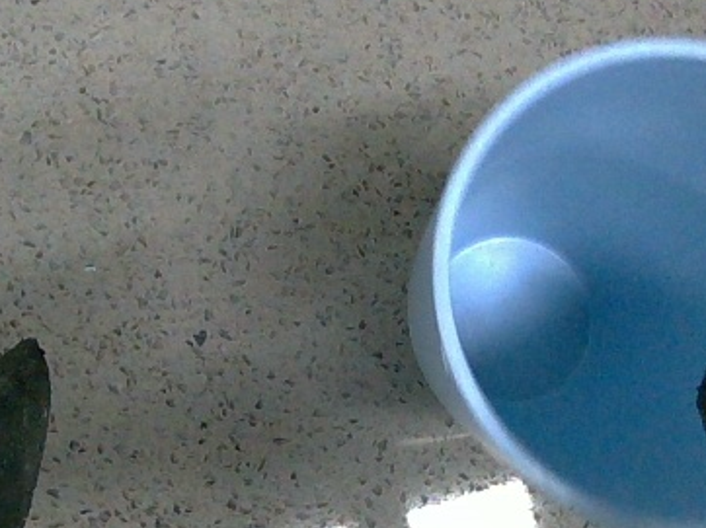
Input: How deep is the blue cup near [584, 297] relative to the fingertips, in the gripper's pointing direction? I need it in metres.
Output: ~0.107 meters
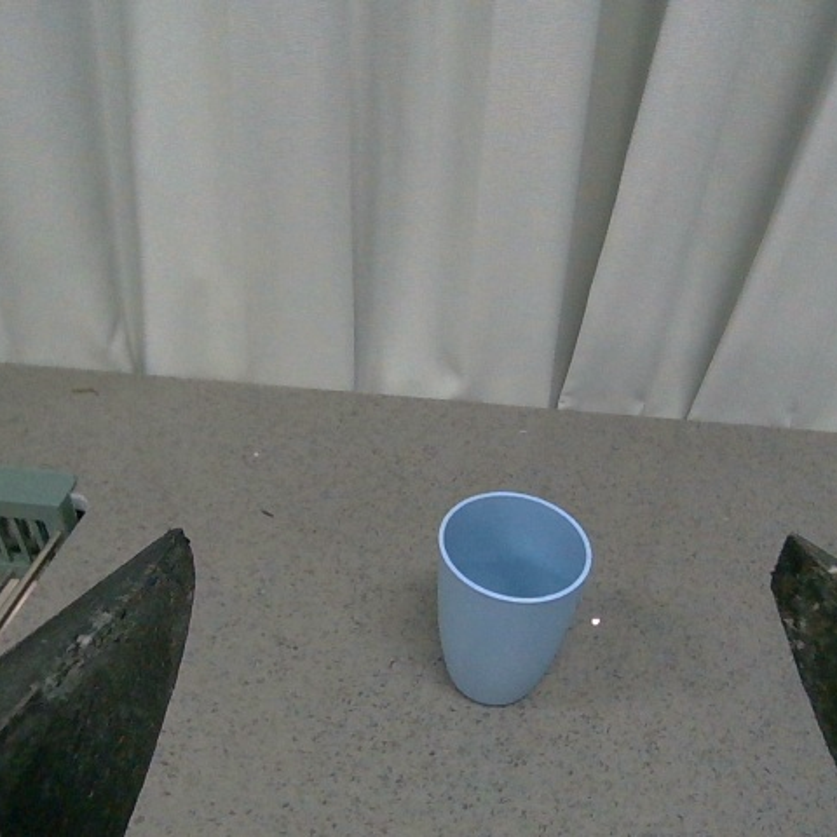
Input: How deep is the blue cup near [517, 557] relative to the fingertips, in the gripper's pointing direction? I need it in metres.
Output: ~0.240 meters
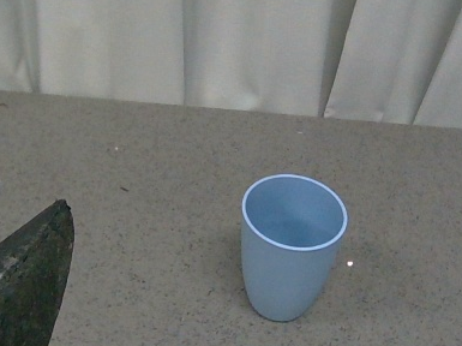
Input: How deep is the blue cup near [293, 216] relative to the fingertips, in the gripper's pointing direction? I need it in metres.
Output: ~0.241 meters
